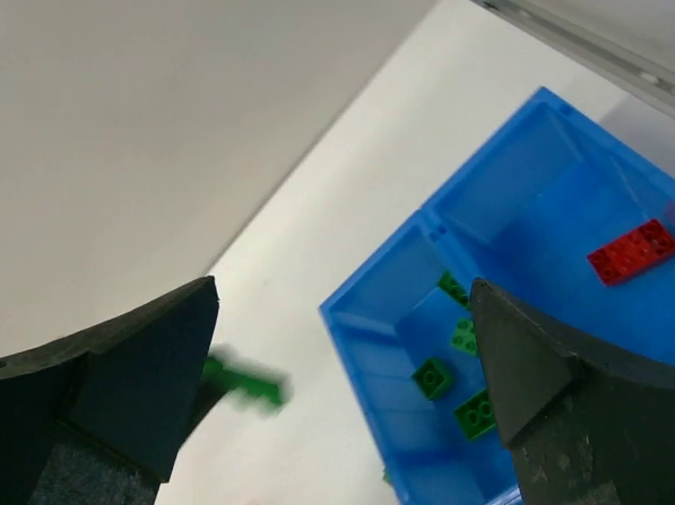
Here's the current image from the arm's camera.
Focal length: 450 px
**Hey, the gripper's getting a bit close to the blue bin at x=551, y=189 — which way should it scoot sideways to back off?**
left

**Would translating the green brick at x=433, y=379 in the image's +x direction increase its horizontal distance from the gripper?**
yes

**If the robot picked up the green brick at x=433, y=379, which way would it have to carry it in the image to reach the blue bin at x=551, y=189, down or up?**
up

